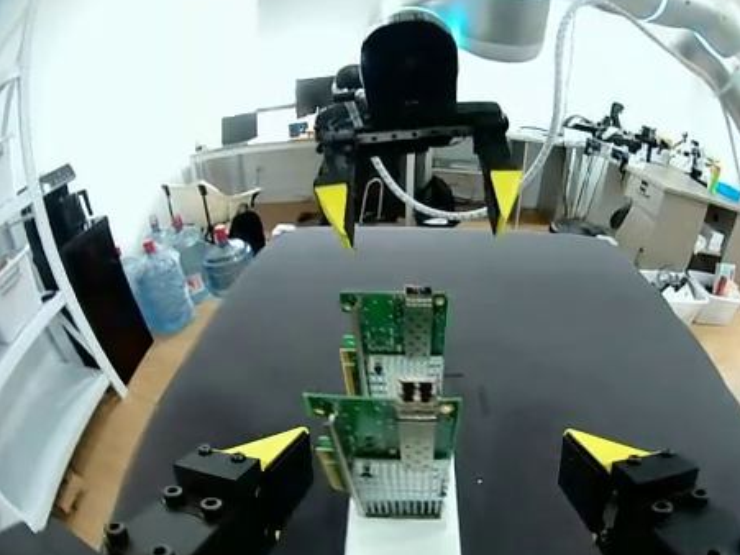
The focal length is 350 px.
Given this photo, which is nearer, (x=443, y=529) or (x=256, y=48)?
(x=443, y=529)

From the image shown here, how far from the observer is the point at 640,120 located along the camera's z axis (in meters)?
2.064

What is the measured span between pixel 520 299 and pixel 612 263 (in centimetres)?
24.6

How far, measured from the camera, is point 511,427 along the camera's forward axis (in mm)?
268

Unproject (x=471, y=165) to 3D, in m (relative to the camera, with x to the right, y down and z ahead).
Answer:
(0.782, -0.916, 2.581)

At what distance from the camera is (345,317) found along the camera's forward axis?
1.413 feet

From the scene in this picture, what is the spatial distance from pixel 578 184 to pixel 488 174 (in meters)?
2.449

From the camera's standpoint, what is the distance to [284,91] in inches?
108.28

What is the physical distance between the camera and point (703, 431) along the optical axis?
0.673ft

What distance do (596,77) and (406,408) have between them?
10.368 ft

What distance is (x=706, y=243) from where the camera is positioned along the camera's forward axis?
1.356m

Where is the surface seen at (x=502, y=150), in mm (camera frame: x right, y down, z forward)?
(84, -87, 206)

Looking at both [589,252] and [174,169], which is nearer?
[589,252]

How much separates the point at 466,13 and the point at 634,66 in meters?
3.023

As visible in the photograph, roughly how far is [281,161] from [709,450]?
3336 mm

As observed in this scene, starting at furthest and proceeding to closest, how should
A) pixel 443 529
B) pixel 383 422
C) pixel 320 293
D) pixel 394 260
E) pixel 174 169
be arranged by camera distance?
pixel 174 169
pixel 394 260
pixel 320 293
pixel 443 529
pixel 383 422

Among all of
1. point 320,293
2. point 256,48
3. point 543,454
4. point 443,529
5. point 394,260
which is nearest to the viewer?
point 443,529

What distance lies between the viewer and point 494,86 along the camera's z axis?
2.398 m

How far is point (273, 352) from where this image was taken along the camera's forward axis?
384 mm

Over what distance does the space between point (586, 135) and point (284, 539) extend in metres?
2.726

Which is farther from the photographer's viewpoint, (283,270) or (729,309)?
(729,309)

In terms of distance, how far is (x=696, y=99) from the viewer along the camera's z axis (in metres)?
1.692

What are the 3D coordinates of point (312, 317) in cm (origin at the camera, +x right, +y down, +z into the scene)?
(-7.4, 5.0, 43.6)
